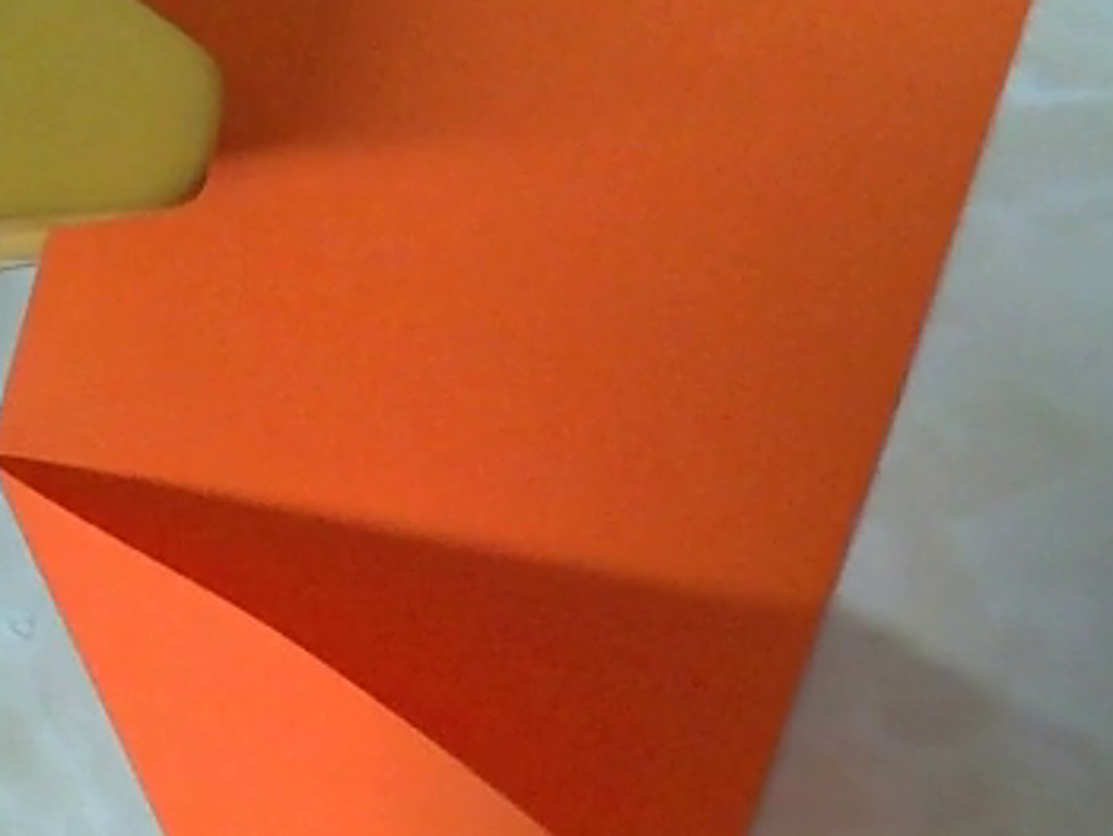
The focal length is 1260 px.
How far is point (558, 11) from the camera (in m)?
0.14
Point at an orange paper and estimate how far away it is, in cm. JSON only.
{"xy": [437, 459], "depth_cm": 14.3}
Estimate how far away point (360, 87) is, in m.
0.14
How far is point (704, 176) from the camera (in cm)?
14.2
